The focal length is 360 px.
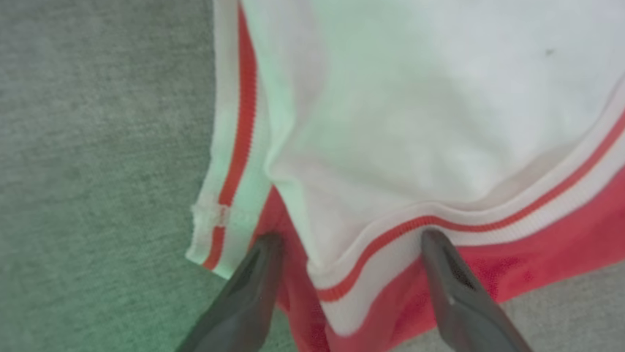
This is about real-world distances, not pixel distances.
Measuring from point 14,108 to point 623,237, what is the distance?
155mm

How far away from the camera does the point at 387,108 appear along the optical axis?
81 millimetres

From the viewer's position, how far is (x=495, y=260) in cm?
9.0

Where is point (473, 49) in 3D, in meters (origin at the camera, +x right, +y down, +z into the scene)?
(0.037, -0.029, 0.080)

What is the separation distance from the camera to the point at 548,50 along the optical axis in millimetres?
81

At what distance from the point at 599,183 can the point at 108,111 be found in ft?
0.389

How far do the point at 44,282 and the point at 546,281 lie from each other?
0.131 m

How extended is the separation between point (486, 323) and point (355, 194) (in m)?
0.040

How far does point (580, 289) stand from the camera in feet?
0.313

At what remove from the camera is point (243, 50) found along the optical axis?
0.265ft

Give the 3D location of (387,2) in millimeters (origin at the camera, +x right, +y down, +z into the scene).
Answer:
(16, -38, 79)

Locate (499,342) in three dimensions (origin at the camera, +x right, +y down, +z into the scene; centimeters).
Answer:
(3.4, 3.1, 6.0)

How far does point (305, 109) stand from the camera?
0.080 m

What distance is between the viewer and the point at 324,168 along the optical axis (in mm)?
83

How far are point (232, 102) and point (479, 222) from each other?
0.215 ft

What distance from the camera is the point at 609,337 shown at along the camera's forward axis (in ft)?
0.327

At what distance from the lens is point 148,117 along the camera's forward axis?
3.33 inches

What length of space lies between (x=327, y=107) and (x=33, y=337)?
0.091 meters
